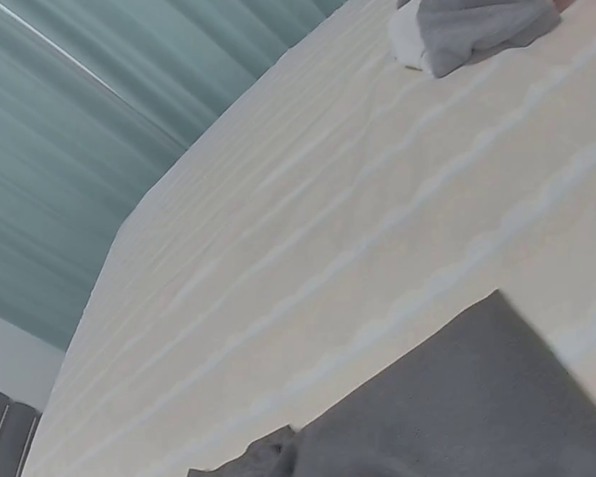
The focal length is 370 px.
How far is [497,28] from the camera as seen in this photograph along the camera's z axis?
1.005 ft

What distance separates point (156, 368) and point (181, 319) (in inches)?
2.60

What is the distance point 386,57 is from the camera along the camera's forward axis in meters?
0.50

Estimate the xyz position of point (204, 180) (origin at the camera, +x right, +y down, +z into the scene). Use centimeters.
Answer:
(-19.6, -12.7, 78.7)

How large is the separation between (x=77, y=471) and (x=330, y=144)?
0.54 metres

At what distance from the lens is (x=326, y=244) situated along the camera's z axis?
31.4cm

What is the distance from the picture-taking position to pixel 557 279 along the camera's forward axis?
0.16 meters

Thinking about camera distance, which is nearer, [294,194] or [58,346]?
[294,194]

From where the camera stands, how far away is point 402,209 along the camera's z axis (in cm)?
27.5

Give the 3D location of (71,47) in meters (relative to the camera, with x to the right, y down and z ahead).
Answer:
(-0.883, -0.809, 1.307)

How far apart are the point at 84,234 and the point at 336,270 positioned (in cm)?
189.0

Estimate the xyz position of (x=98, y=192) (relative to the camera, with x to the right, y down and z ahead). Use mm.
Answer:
(-951, -251, 1671)

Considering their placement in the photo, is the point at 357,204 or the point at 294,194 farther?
the point at 294,194

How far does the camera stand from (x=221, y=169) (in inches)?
28.95

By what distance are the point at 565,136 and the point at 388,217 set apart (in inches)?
5.29

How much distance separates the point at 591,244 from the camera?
159 mm

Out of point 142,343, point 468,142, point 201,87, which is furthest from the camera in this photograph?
point 201,87

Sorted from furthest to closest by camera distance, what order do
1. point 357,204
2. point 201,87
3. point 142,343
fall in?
1. point 201,87
2. point 142,343
3. point 357,204

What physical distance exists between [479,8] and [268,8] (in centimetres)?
126.1

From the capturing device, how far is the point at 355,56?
0.61 metres

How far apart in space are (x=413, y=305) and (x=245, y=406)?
14.2 cm

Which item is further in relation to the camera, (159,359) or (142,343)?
(142,343)

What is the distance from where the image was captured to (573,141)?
20.4 centimetres
